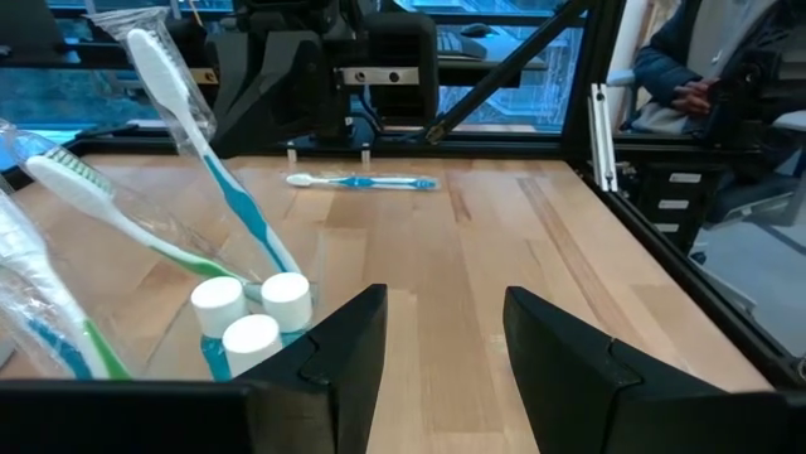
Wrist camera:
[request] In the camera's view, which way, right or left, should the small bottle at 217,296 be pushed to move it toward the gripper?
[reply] right
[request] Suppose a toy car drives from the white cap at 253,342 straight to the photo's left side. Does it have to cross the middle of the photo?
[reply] no
